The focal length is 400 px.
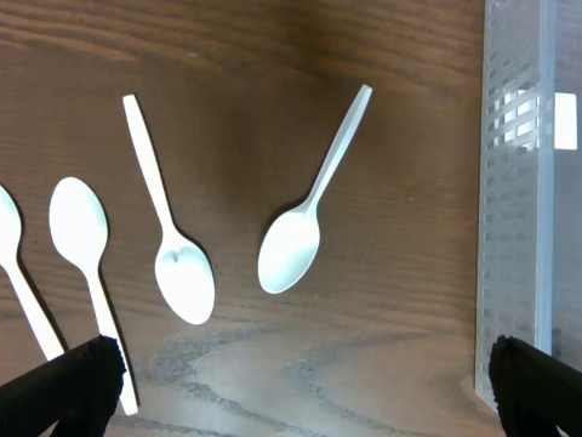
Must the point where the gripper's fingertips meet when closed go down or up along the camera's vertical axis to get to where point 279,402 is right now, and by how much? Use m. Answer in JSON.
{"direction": "down", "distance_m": 0.098}

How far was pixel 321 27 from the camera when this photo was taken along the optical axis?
299mm

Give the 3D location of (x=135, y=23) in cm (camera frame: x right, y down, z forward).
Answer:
(-11.4, -14.3, 29.1)

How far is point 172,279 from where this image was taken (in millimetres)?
280

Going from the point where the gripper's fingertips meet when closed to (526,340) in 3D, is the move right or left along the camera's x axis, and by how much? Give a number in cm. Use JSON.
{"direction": "right", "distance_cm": 13.5}

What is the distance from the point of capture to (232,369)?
0.922 feet

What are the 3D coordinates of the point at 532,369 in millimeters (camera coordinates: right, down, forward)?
(49, 30, 77)

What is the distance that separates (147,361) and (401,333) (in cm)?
18.4

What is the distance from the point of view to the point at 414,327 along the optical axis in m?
0.290

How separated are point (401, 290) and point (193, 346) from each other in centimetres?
15.7

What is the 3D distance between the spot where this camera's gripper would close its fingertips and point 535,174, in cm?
19.6

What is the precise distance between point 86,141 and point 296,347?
21.0cm

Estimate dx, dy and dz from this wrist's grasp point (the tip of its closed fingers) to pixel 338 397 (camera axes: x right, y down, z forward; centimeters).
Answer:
(3.3, 9.6, 18.9)

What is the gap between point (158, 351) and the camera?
27.8cm

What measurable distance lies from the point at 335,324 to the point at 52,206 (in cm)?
21.7

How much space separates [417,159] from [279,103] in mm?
113

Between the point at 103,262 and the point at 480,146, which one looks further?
the point at 480,146

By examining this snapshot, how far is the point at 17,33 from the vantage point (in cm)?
28.5

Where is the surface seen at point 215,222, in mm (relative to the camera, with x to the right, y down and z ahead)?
(-54, 3, 286)

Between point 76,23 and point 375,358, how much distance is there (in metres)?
0.327

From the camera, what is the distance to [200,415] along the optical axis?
10.95 inches

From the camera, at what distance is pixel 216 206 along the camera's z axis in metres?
0.286

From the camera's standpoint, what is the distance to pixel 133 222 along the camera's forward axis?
28.2 cm
